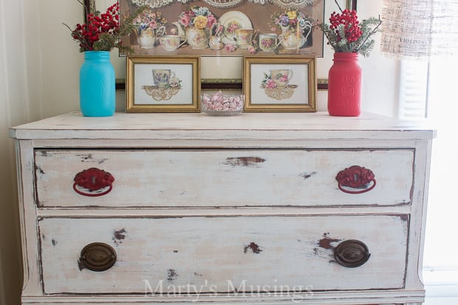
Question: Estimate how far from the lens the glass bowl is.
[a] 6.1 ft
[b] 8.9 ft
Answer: [a] 6.1 ft

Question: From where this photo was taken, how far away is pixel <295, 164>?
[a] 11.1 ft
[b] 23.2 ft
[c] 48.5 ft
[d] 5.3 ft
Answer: [d] 5.3 ft

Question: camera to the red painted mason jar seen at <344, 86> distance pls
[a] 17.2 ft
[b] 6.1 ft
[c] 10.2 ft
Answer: [b] 6.1 ft

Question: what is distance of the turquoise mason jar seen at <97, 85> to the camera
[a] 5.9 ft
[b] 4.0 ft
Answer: [a] 5.9 ft

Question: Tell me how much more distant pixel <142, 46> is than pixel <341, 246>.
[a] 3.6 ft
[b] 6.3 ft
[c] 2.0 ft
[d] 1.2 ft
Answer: [d] 1.2 ft

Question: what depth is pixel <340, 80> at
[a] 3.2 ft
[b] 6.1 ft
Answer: [b] 6.1 ft

